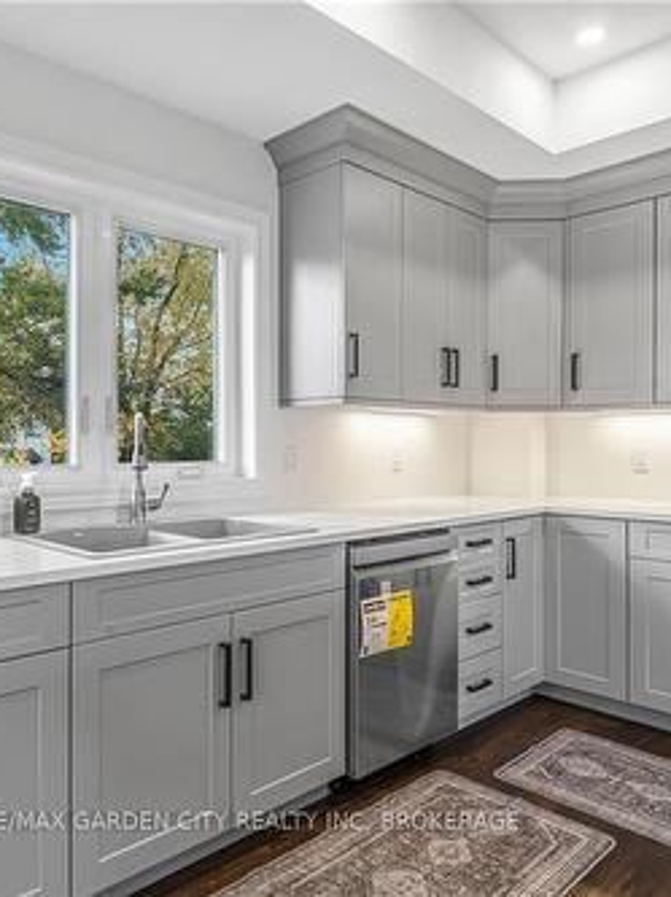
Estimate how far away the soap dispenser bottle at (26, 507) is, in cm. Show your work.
Opposite edges: (27, 473), (26, 535)
Real span ≈ 20.3 cm
Span in the image = √((27 − 26)² + (535 − 473)²) = 62 px
Focal length ≈ 710 px
Distance = focal length × real span / span in the image = 710 × 20.3 / 62 = 232.5 cm
